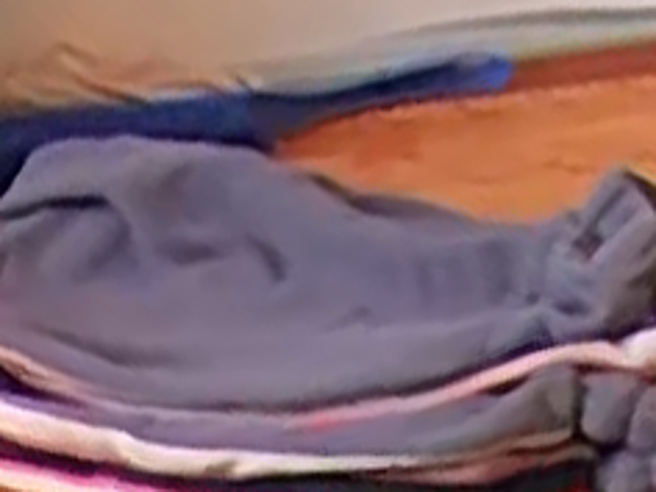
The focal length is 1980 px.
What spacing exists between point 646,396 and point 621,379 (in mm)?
12

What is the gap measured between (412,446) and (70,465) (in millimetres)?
155

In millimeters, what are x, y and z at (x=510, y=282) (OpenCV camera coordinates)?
(78, 16, 848)

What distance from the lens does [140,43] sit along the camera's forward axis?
1336 millimetres

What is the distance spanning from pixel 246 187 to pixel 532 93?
0.838ft

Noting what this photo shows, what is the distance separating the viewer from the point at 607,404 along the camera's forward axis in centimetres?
73.7

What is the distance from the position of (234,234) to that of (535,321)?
0.816 feet

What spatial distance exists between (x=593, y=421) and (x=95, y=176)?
1.190ft

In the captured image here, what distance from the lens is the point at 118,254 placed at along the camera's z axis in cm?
99.8

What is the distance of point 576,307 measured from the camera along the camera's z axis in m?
0.743

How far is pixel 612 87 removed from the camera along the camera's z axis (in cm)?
112.3

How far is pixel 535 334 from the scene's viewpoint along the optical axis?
0.748 meters

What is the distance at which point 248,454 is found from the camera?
2.550 ft

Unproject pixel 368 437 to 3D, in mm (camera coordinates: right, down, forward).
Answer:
(16, 74, 764)

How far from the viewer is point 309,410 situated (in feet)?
2.588

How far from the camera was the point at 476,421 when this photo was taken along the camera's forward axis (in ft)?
2.452

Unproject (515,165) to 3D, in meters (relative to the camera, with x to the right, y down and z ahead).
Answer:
(0.105, -0.045, 1.114)
